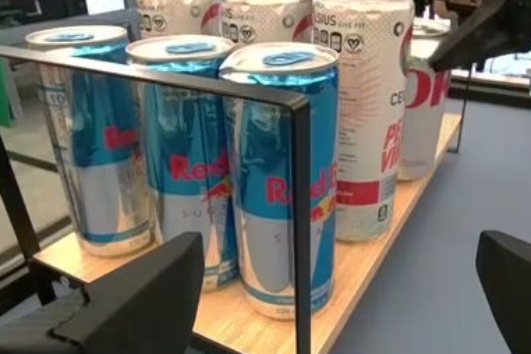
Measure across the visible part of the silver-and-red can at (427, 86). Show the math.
Real size: about 11.9 cm
Endpoints: (419, 177), (433, 20)
Apparent size = sqrt((433 - 419)^2 + (177 - 20)^2) = 158 px
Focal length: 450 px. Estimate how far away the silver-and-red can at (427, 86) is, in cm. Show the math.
Depth = focal length * real size / apparent size = 450 * 11.9 / 158 = 33.9 cm
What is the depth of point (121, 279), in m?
0.08
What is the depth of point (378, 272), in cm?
34.9
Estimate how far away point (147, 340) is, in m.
0.08
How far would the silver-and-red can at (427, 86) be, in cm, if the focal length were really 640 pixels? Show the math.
Depth = focal length * real size / apparent size = 640 * 11.9 / 158 = 48.2 cm
